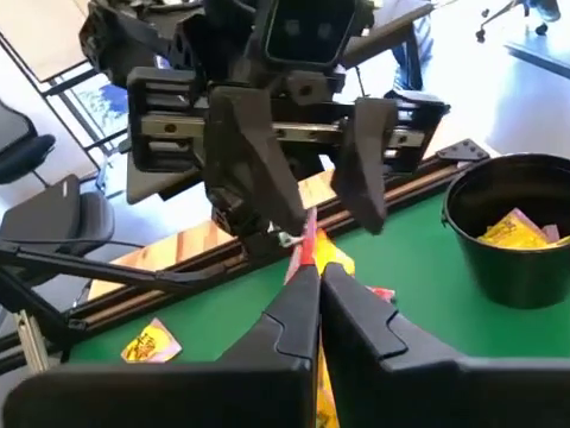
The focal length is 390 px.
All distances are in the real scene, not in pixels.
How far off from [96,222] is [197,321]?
1146 mm

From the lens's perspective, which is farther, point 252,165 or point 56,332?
point 56,332

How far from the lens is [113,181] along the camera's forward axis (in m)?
3.074

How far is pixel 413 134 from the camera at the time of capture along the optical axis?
24.4cm

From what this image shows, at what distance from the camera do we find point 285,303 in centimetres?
7.7

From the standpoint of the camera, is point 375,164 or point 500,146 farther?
point 500,146

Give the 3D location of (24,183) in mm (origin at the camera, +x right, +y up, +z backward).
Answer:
(-2081, 241, -3058)

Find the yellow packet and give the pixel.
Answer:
[309,253]

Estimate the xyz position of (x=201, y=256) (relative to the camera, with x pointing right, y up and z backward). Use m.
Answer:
(-0.145, -0.073, -0.670)

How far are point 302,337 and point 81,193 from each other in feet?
6.152

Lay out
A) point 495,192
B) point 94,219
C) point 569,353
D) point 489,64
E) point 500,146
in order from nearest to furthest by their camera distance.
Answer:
point 569,353 → point 495,192 → point 94,219 → point 500,146 → point 489,64

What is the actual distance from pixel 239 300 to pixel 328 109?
1.374ft

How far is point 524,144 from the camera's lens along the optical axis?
1930 millimetres

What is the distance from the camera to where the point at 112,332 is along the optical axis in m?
0.633

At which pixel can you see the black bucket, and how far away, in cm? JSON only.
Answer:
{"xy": [534, 238], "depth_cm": 42.8}

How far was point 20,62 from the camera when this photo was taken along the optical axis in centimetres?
276.1

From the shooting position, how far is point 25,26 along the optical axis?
8.781ft

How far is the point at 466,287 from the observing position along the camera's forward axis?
469 mm

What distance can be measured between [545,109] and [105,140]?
10.260ft
